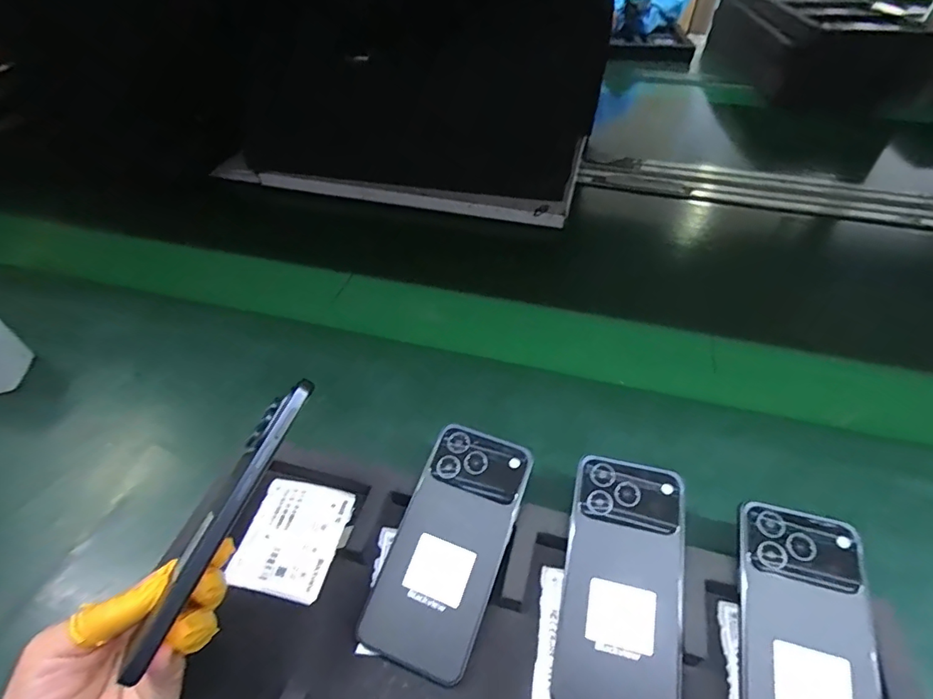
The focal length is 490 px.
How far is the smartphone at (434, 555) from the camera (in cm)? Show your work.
Edges: (486, 434), (404, 667)
True span across the line of sight ≈ 17.6 cm
Span in pixels = √((486 − 404)² + (667 − 434)²) = 247 px
Depth = focal length × true span / span in pixels = 490 × 17.6 / 247 = 34.9 cm
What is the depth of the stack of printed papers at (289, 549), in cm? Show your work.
Edges: (315, 483), (268, 595)
True span across the line of sight ≈ 9.2 cm
Span in pixels = √((315 − 268)² + (595 − 483)²) = 121 px
Depth = focal length × true span / span in pixels = 490 × 9.2 / 121 = 37.3 cm
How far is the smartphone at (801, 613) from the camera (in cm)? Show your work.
Edges: (807, 512), (807, 698)
True span across the line of sight ≈ 11.6 cm
Span in pixels = 698 − 512 = 186 px
Depth = focal length × true span / span in pixels = 490 × 11.6 / 186 = 30.6 cm
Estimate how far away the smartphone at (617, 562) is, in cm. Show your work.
Edges: (619, 460), (612, 698)
True span across the line of sight ≈ 16.1 cm
Span in pixels = √((619 − 612)² + (698 − 460)²) = 238 px
Depth = focal length × true span / span in pixels = 490 × 16.1 / 238 = 33.1 cm
